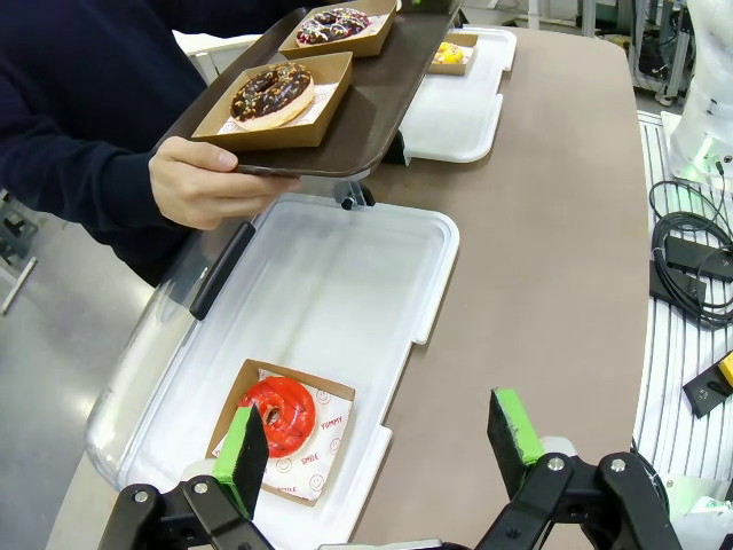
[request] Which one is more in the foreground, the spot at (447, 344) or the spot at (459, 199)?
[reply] spot at (447, 344)
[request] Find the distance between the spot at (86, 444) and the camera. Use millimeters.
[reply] 474
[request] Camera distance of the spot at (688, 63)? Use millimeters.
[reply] 1606
